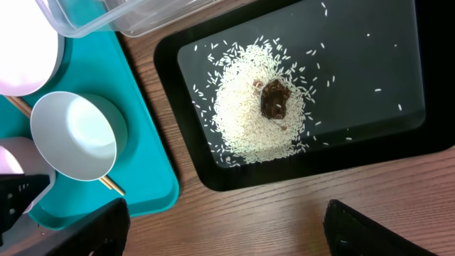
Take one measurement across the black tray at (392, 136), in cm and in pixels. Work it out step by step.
True size ≈ 26.8 cm
Opposite edges: (173, 108), (427, 61)
Size in the image = √((427 - 173)² + (108 - 61)²) = 258 px
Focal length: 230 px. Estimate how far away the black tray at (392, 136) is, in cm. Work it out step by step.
Distance = focal length · true size / size in the image = 230 · 26.8 / 258 = 23.9 cm
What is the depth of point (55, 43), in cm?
28.2
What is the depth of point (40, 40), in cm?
29.5
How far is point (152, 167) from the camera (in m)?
0.337
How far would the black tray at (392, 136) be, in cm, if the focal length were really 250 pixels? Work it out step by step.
Distance = focal length · true size / size in the image = 250 · 26.8 / 258 = 26.0 cm
